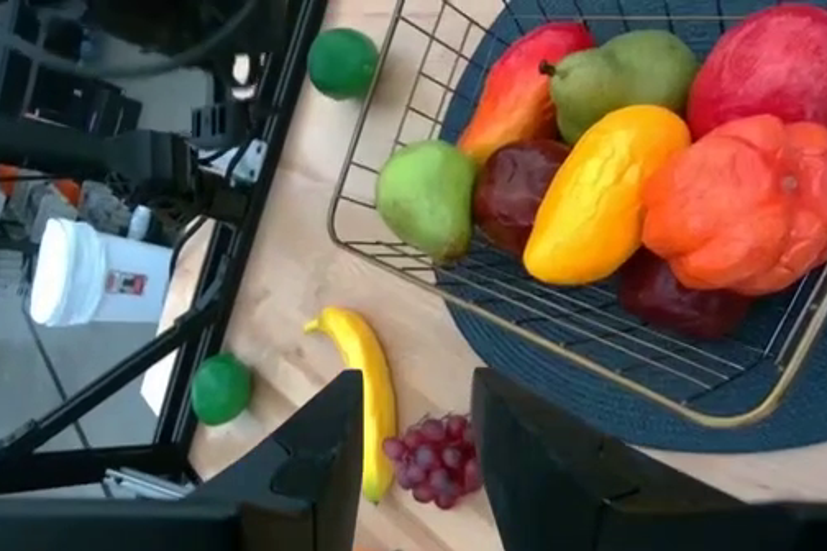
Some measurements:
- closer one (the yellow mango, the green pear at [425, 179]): yellow mango
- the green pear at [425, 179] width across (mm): 67
